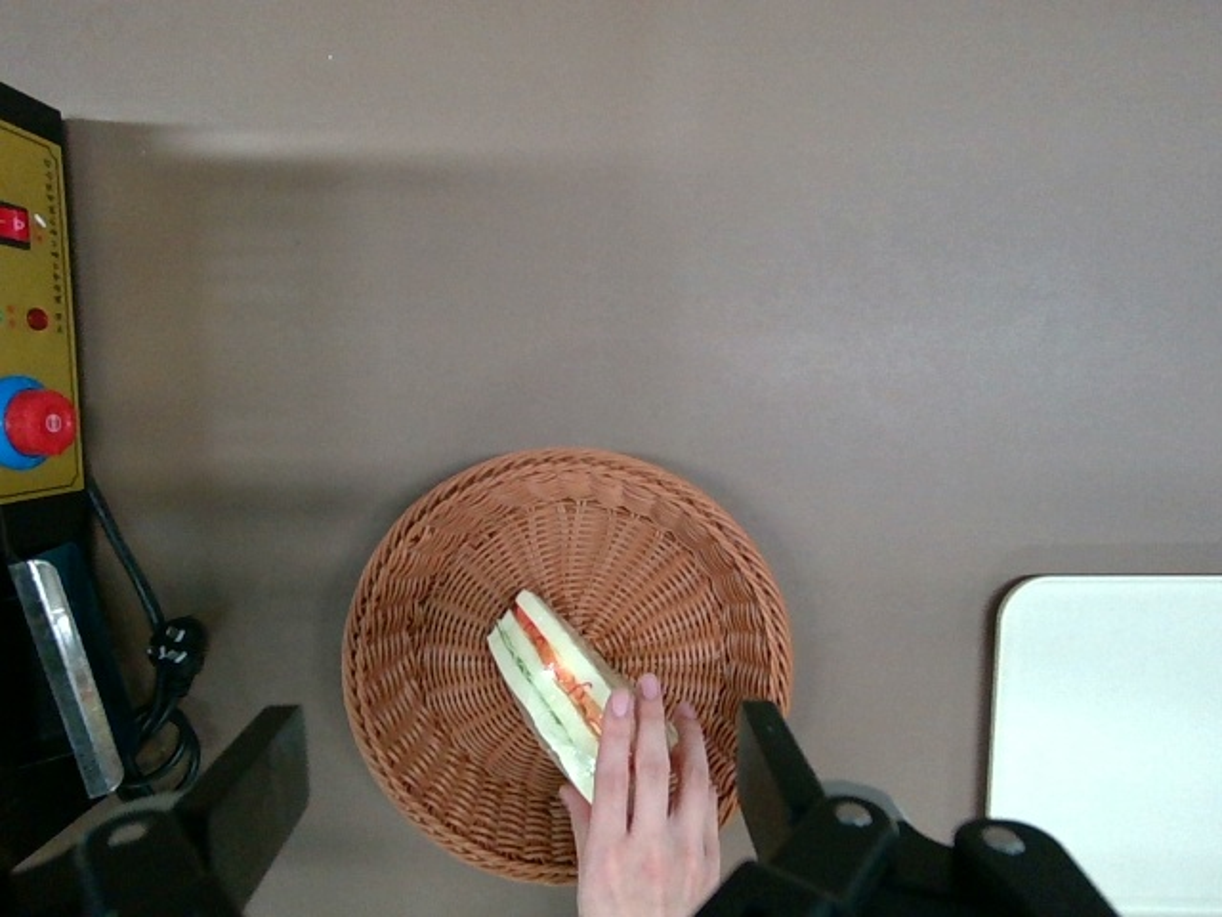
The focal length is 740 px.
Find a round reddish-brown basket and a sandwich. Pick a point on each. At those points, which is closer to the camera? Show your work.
Round reddish-brown basket: pixel (428, 610), depth ≈ 52.3 cm
Sandwich: pixel (556, 690), depth ≈ 45.0 cm
Compare the depths: 45.0 < 52.3
Closer to the camera: sandwich
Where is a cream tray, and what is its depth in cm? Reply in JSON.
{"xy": [1117, 736], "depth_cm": 52.9}
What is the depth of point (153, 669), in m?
0.540
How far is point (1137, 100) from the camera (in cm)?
48.8
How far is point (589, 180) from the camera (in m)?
0.501
